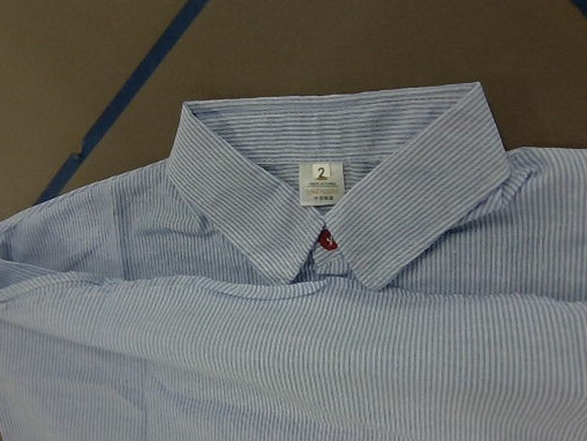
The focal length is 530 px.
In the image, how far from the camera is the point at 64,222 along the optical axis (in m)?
0.346

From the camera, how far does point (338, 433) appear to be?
29.2cm

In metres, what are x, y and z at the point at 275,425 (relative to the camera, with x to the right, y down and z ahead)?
(-0.011, 0.118, 0.305)

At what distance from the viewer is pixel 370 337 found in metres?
0.265

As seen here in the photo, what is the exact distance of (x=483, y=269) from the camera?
0.883 feet

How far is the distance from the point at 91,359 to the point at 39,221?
0.098 m

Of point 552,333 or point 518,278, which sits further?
point 518,278

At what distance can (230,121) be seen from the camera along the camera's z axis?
0.301 m

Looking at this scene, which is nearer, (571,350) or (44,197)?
(571,350)

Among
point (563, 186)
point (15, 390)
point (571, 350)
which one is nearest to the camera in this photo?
point (571, 350)

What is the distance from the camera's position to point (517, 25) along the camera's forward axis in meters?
0.259

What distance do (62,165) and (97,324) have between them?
4.15 inches

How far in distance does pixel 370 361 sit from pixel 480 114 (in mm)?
131

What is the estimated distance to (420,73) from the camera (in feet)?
0.903

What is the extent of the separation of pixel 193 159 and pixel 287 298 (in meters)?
0.096

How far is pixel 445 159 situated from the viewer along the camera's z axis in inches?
10.32

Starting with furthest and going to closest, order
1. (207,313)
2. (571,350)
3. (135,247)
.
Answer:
(135,247) → (207,313) → (571,350)

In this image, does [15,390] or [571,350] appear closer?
[571,350]

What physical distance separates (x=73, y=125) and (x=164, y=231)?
9.2 centimetres

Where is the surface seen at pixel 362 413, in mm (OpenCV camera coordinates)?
(35, 99, 272)

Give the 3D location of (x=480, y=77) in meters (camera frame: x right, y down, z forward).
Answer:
(0.093, -0.071, 0.268)

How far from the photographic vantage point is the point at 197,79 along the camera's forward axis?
310 mm

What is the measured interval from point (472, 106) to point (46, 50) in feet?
0.854
